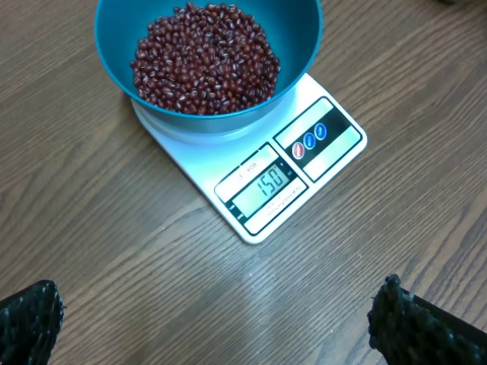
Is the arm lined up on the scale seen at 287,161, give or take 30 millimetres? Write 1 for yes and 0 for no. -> 0
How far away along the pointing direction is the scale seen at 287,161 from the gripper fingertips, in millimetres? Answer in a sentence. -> Measured along the approach axis, the fingertips are short of the scale seen at 287,161 by 204 millimetres.
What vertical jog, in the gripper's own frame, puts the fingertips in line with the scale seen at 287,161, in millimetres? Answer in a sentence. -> The up/down move of the end effector in its own frame that lines it up with the scale seen at 287,161 is 40 millimetres down.
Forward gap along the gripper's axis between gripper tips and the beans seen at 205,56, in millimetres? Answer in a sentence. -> The along-axis distance from the fingertips to the beans seen at 205,56 works out to 234 millimetres.
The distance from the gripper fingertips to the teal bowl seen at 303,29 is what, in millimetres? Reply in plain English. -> Straight-line range from the fingertips to the teal bowl seen at 303,29: 238 millimetres.
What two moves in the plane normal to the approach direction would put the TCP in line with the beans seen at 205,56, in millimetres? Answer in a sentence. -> In its own frame, the gripper should go toward the beans seen at 205,56 by 15 millimetres to the left and 46 millimetres up.
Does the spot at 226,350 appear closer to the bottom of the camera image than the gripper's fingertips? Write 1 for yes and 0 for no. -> 1.
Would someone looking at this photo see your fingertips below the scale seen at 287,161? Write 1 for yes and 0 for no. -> 1.
